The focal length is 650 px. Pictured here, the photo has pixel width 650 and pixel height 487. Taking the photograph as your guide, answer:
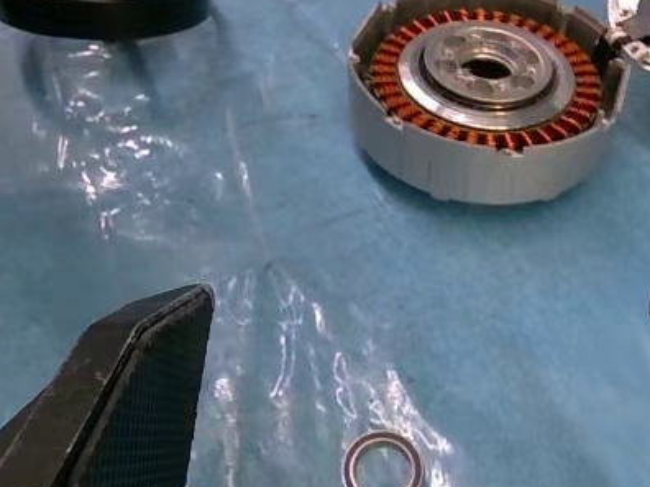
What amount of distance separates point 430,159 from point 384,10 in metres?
0.071

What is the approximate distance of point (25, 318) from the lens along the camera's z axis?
0.193 meters

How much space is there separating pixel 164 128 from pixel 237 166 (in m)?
0.035

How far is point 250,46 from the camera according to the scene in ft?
0.896

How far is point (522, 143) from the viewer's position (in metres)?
0.194

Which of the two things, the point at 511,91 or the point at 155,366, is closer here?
the point at 155,366

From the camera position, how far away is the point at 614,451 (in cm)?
16.0

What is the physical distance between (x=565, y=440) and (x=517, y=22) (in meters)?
0.152

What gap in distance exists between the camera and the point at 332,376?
0.581 feet

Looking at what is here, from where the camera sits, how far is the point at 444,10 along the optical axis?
244 millimetres

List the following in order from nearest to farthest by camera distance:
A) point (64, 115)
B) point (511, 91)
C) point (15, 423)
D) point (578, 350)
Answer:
point (15, 423), point (578, 350), point (511, 91), point (64, 115)

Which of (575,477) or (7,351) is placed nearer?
(575,477)

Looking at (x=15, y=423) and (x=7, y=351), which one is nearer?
(x=15, y=423)

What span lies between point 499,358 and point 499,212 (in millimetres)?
54

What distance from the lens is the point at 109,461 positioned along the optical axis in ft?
0.215

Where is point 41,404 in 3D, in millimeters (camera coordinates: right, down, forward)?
(-29, 16, 67)

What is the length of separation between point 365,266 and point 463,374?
1.79 inches

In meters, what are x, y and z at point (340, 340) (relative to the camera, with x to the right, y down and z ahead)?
(0.005, 0.028, 0.184)

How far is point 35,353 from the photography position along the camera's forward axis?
18.5cm

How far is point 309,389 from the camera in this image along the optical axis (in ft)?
0.575

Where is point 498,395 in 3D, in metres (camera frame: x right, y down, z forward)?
(0.046, 0.041, 0.171)

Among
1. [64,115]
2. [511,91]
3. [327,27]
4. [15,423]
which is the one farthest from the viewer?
[327,27]

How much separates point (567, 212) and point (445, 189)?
4.4 cm
